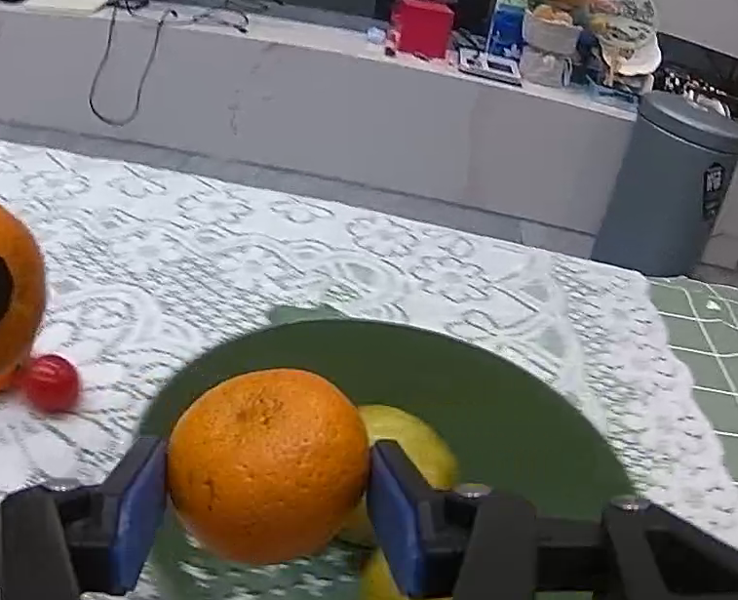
more distant: the spot at x=209, y=130 or the plate at x=554, y=425 - The spot at x=209, y=130.
more distant: the spot at x=262, y=279 or the spot at x=213, y=538 - The spot at x=262, y=279.
more distant: the spot at x=374, y=217 or the spot at x=568, y=71 - The spot at x=568, y=71.
the spot at x=558, y=90 depth estimate - 1633 mm.
line length the plate at x=554, y=425 to the spot at x=374, y=217 - 342 mm.
